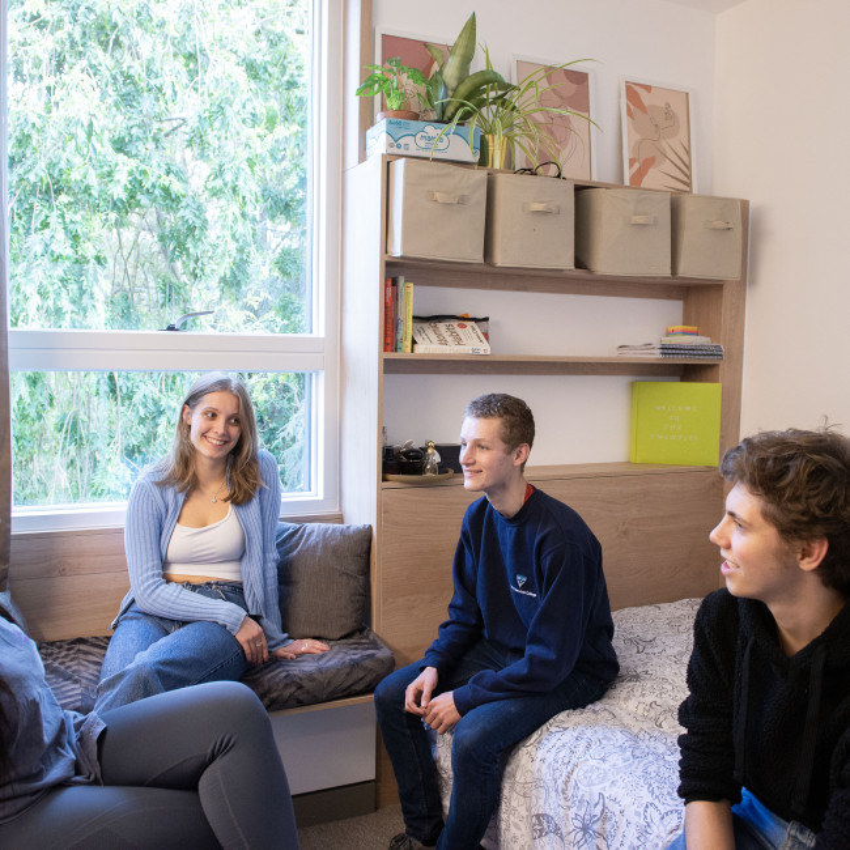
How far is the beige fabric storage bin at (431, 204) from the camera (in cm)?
252.5
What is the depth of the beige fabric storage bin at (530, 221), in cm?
267.4
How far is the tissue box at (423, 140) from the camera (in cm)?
257.0
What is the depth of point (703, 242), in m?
3.002
